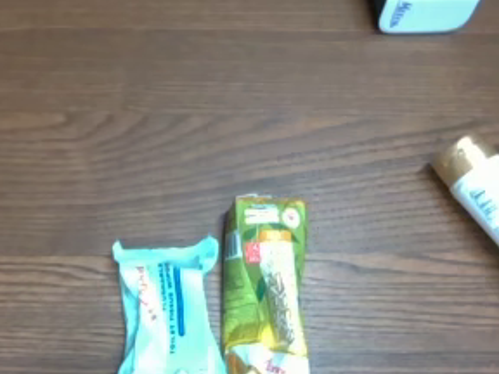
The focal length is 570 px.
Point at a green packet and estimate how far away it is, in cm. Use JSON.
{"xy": [267, 220], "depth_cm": 39.9}
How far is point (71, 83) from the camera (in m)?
0.49
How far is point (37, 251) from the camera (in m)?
0.42
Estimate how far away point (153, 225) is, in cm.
44.1
